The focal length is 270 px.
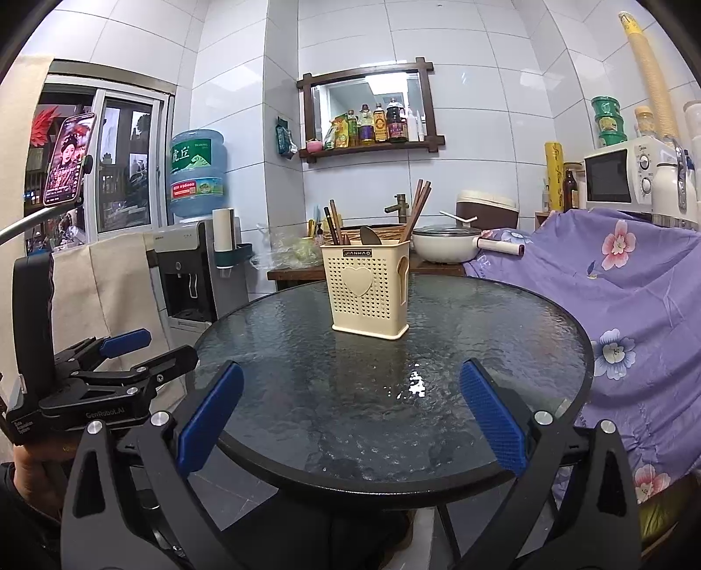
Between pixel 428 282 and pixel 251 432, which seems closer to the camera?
pixel 251 432

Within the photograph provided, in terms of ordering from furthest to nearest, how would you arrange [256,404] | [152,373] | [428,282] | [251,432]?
[428,282] → [256,404] → [251,432] → [152,373]

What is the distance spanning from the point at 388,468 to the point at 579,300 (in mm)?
715

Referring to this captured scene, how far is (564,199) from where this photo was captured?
0.879 meters

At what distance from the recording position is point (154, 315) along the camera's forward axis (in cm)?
100.7

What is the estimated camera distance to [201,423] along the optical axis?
75 millimetres

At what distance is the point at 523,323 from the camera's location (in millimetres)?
434

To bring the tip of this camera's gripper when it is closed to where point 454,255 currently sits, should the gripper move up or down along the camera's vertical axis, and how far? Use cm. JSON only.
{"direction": "up", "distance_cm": 13.6}

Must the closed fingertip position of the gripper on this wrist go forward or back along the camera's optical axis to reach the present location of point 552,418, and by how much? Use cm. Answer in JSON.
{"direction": "back", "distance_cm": 6.6}

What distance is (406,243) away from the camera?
1.399 feet

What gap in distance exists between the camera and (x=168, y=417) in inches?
2.69

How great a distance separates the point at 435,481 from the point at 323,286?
68.7 centimetres

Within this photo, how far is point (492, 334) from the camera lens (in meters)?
0.414

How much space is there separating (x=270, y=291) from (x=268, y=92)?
978mm

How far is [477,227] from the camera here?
3.474ft

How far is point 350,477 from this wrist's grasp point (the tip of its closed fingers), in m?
0.143

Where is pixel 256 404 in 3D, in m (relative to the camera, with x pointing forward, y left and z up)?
(0.294, 0.115, -0.150)

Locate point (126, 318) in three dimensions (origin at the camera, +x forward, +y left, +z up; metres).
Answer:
(0.852, 0.958, -0.152)

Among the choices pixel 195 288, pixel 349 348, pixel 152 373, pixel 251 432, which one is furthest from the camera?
pixel 195 288

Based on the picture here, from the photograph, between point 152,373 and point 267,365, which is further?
point 267,365

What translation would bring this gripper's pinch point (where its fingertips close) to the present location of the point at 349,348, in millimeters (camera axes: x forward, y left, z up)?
(297, 3, -69)

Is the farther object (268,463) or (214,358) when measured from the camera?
(214,358)

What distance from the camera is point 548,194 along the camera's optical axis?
105.0cm

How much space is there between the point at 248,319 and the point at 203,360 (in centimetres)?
19.4

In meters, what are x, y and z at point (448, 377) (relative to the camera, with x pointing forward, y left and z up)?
(0.319, -0.127, -0.123)

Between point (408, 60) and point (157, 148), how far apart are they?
1435mm

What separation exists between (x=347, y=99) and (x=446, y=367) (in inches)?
59.18
